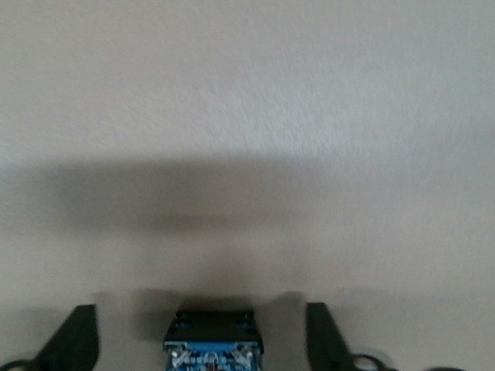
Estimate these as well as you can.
### From the wrist camera view, how far is the button seen at (210, 360) from the fingertips?
0.027 m

